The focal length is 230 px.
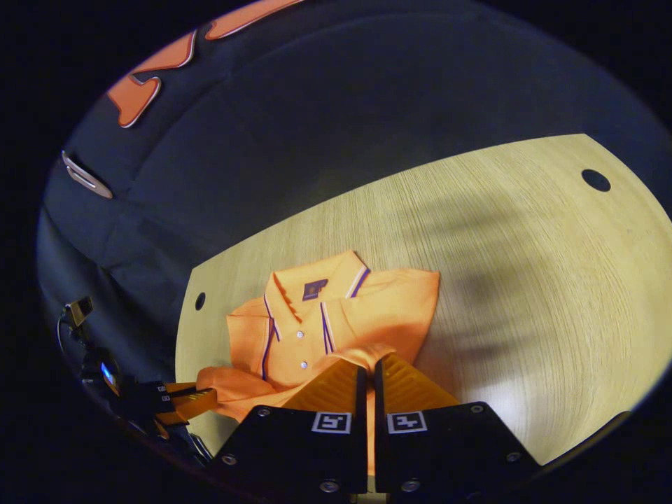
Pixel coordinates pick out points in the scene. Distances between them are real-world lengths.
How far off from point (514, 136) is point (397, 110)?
207mm

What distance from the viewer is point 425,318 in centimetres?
19.4

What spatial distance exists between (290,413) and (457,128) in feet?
1.243

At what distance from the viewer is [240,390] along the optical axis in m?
0.194

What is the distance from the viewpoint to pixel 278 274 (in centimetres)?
33.7

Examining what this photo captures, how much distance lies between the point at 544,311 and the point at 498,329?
0.051m

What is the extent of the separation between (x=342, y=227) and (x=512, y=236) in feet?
0.778

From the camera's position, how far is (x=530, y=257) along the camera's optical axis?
0.168 m

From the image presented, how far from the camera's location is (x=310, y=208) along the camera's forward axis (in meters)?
0.417

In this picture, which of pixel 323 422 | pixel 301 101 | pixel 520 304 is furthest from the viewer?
pixel 301 101

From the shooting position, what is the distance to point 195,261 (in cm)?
57.9

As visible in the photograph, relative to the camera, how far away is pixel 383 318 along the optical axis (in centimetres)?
21.4

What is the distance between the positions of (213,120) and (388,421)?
1.210 ft

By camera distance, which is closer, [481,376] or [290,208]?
[481,376]

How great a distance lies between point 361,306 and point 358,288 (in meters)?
0.026

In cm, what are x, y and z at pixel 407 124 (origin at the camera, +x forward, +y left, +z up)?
(24.9, -8.9, 19.8)

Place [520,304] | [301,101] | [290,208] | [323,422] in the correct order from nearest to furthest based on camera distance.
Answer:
[323,422]
[520,304]
[301,101]
[290,208]

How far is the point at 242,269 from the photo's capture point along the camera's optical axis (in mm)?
427

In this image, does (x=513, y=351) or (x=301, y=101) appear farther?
(x=301, y=101)

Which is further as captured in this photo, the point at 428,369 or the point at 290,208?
the point at 290,208

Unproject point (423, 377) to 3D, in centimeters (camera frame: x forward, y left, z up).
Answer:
(9.6, -4.5, -7.7)

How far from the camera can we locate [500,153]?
0.259m

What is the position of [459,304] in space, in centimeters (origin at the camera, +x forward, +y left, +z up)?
(18.8, -11.8, -5.8)
